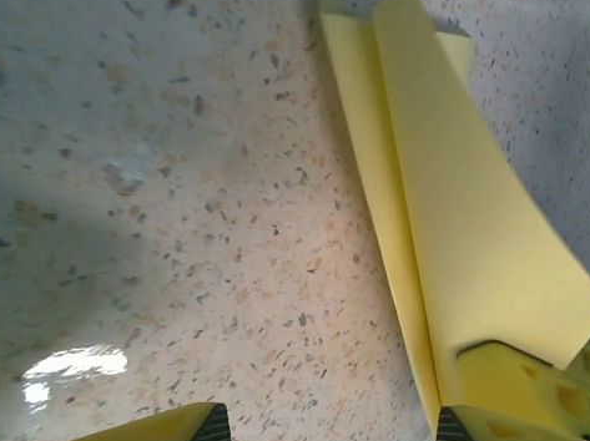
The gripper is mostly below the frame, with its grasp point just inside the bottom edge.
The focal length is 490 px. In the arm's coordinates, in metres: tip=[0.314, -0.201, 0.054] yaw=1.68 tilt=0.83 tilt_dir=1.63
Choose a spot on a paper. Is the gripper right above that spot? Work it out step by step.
Paper: pixel (349, 35)
Going straight down, the gripper lands at: (201, 329)
Offset right in the picture ~ 0.047 m
Offset up in the picture ~ 0.063 m
Picture right, in the arm's axes = (cos(yaw), sin(yaw)) = (cos(1.68), sin(1.68)) = (-0.109, 0.994)
Picture up, in the arm's axes = (-sin(yaw), cos(yaw)) = (-0.994, -0.109)
Move = offset right * picture right + offset up * picture up = 0.047 * (-0.109, 0.994) + 0.063 * (-0.994, -0.109) = (-0.068, 0.040) m
Target = tip + move = (0.314, -0.201) + (-0.068, 0.040) = (0.246, -0.161) m
Distance to move = sqrt((-0.068)**2 + 0.040**2) = 0.079 m
Lined up (within 0.02 m)? 0.079 >= 0.02, so no
